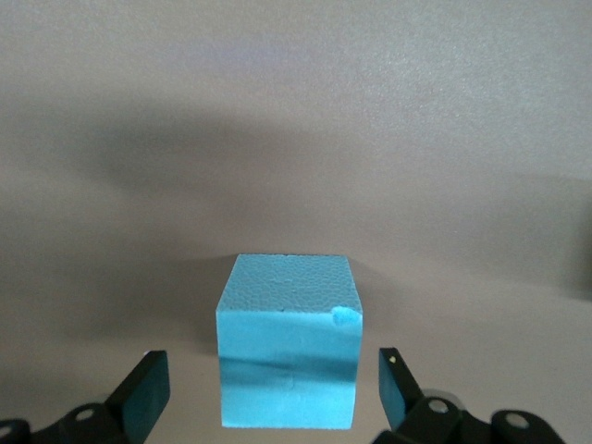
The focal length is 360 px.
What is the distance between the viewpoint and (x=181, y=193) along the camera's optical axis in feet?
0.593

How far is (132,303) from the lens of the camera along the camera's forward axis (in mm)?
200

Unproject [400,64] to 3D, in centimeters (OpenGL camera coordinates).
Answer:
(4.6, 7.2, -16.2)

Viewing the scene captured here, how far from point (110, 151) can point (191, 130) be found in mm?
42

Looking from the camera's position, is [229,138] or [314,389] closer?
[314,389]

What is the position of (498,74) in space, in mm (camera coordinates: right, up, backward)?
(92, 68, -163)

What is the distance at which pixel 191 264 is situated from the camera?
192mm

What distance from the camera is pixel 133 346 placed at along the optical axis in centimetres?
20.9

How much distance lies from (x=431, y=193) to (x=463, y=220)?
23 millimetres

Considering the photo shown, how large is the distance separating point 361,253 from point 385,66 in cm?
9.2

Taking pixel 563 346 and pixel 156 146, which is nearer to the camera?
pixel 156 146

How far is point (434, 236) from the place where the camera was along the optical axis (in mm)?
187

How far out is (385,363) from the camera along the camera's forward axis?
5.42 inches

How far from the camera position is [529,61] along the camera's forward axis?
0.528 feet

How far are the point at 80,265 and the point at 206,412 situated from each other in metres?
0.117

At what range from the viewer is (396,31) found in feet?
0.517

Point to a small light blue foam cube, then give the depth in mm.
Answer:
(289, 341), 143 mm

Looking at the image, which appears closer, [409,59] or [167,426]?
[409,59]
